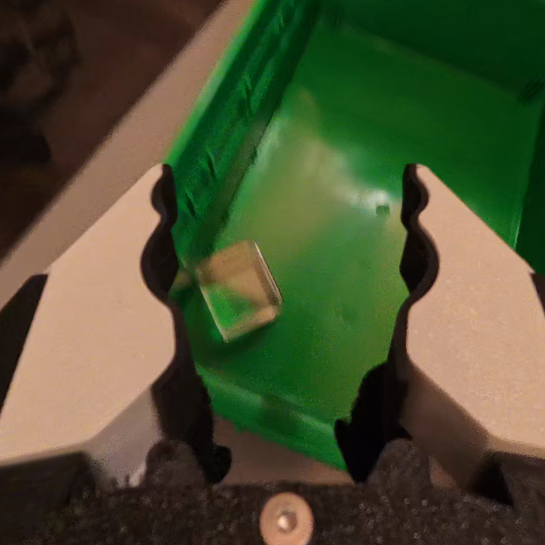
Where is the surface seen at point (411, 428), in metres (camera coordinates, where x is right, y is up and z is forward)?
(0.023, -0.024, 0.076)

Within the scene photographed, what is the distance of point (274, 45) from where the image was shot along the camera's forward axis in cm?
24.5

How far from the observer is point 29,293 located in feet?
0.290

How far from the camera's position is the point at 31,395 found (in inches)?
2.84

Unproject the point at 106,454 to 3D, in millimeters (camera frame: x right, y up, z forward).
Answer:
(-23, -24, 68)

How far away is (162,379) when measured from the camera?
7.3 cm

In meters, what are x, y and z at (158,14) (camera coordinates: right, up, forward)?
(-0.086, 0.196, 0.318)

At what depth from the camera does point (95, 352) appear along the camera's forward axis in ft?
0.255

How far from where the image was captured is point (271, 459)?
0.258m

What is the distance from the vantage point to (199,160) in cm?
21.0

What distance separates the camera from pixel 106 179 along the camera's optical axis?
0.289m

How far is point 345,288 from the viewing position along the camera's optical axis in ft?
0.916
